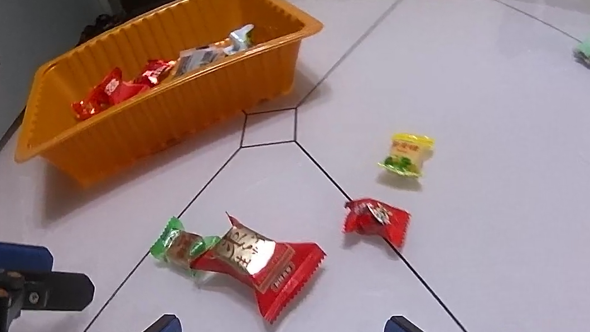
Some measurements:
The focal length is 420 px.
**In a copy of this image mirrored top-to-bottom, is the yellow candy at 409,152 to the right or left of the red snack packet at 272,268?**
right

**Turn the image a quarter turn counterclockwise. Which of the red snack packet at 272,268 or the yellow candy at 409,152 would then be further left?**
the yellow candy

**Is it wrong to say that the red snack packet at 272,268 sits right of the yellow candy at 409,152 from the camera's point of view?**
yes

